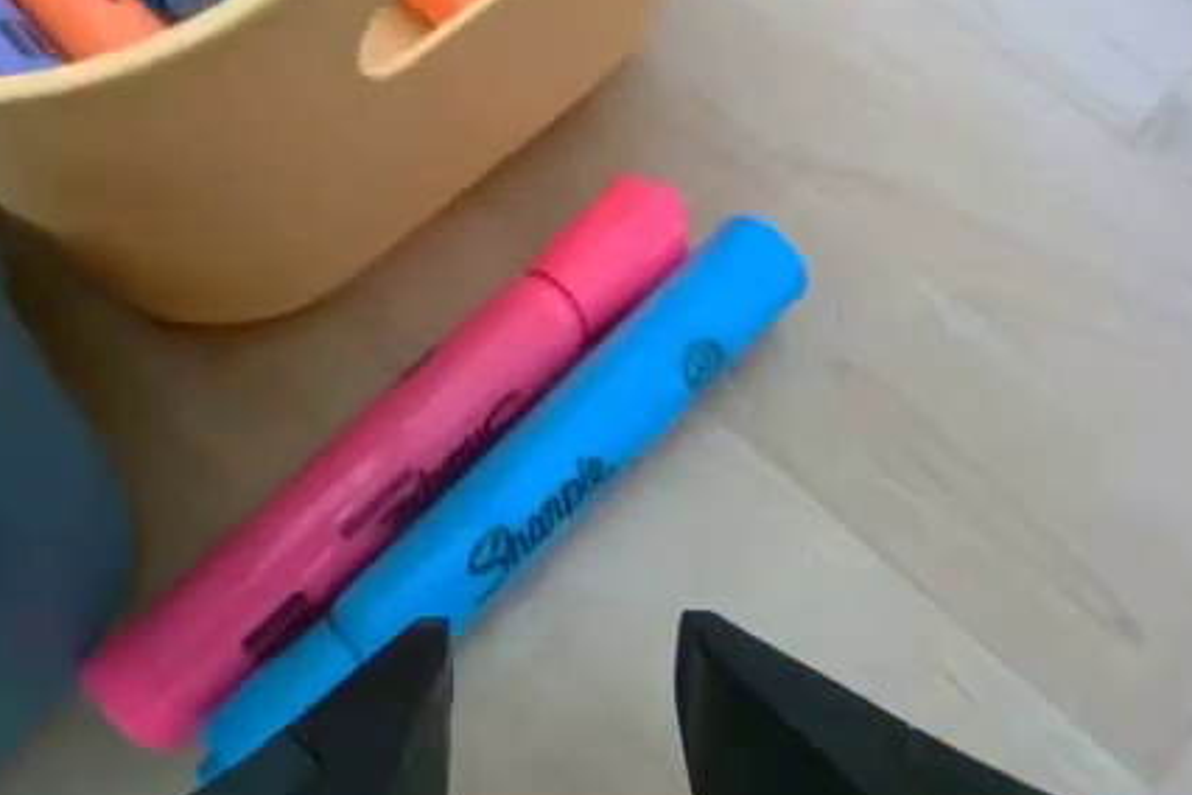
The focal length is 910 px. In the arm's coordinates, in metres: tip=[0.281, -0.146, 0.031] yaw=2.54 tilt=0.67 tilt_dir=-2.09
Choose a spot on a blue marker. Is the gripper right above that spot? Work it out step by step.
Blue marker: pixel (533, 505)
Where the gripper would land: (548, 687)
Offset right in the picture ≈ -0.002 m
Offset up in the picture ≈ 0.026 m
Picture right, in the arm's axes = (cos(yaw), sin(yaw)) = (cos(2.54), sin(2.54)) = (-0.824, 0.566)
Picture up, in the arm's axes = (-sin(yaw), cos(yaw)) = (-0.566, -0.824)
Move = offset right × picture right + offset up × picture up = -0.002 × (-0.824, 0.566) + 0.026 × (-0.566, -0.824) = (-0.013, -0.023) m
Goal = tip + move = (0.281, -0.146) + (-0.013, -0.023) = (0.268, -0.169) m
Length of the move = √((-0.013)² + (-0.023)²) = 0.026 m
Lined up (within 0.02 m)? 0.026 ≥ 0.02, so no
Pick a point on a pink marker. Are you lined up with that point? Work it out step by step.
Pink marker: pixel (407, 446)
Where the gripper would land: (548, 687)
Offset right in the picture ≈ -0.023 m
Offset up in the picture ≈ 0.037 m
Picture right, in the arm's axes = (cos(yaw), sin(yaw)) = (cos(2.54), sin(2.54)) = (-0.824, 0.566)
Picture up, in the arm's axes = (-sin(yaw), cos(yaw)) = (-0.566, -0.824)
Move = offset right × picture right + offset up × picture up = -0.023 × (-0.824, 0.566) + 0.037 × (-0.566, -0.824) = (-0.002, -0.044) m
Goal = tip + move = (0.281, -0.146) + (-0.002, -0.044) = (0.279, -0.190) m
Length of the move = √((-0.002)² + (-0.044)²) = 0.044 m
Lined up (within 0.02 m)? 0.044 ≥ 0.02, so no
